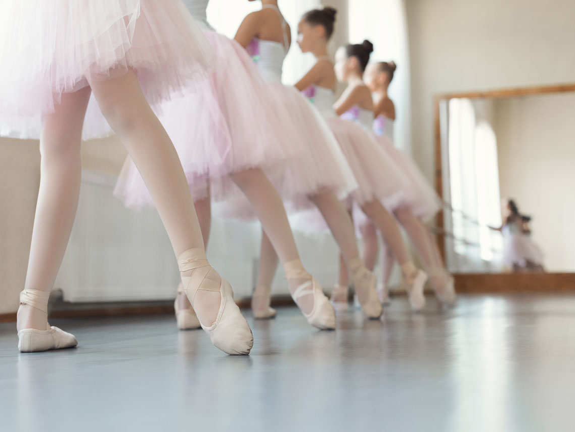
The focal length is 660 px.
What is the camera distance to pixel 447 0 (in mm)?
7001

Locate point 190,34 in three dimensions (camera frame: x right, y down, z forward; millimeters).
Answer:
(-173, -323, 1182)

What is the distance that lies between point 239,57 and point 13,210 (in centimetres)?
106

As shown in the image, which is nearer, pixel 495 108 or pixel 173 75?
pixel 173 75

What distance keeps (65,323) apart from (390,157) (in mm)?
1739

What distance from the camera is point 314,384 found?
760mm

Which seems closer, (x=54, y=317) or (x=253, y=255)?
(x=54, y=317)

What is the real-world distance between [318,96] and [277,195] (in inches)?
49.8

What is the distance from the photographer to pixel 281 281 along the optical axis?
386cm

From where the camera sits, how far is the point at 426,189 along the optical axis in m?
3.69

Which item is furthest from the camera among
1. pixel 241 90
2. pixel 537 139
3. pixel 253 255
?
pixel 537 139

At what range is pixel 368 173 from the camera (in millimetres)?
2915

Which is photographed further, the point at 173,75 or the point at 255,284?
the point at 255,284

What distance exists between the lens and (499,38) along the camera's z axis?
6758mm

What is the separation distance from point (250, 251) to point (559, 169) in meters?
4.14

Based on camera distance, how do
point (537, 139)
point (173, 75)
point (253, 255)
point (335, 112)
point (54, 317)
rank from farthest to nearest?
point (537, 139)
point (253, 255)
point (335, 112)
point (54, 317)
point (173, 75)

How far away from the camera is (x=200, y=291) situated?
3.45 feet

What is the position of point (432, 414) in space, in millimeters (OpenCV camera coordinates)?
(128, 175, 587)

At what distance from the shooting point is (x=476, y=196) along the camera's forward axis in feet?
21.8

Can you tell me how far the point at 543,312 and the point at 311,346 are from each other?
4.67 ft

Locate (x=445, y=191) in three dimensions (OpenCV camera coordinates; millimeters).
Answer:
(1594, -245, 6719)

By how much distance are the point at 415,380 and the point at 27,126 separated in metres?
0.92

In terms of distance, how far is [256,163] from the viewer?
161cm
